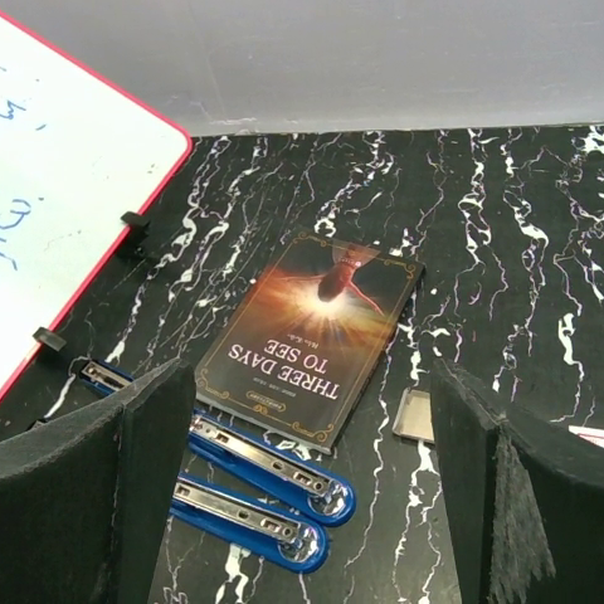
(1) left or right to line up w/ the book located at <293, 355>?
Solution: left
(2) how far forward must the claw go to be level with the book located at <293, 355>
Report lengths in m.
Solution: 0.203
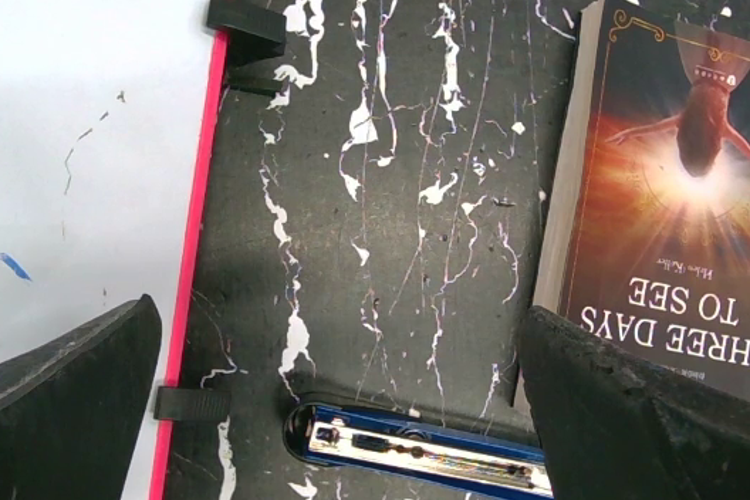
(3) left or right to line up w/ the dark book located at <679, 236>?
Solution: right
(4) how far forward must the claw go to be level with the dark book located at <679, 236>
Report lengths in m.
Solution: 0.116
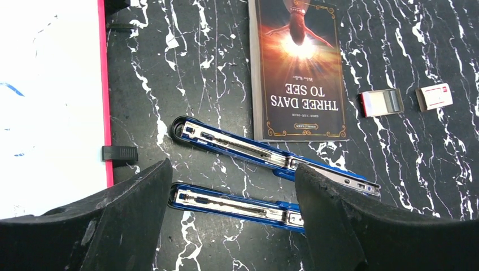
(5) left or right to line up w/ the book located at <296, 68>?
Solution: right
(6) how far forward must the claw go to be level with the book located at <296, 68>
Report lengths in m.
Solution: 0.202
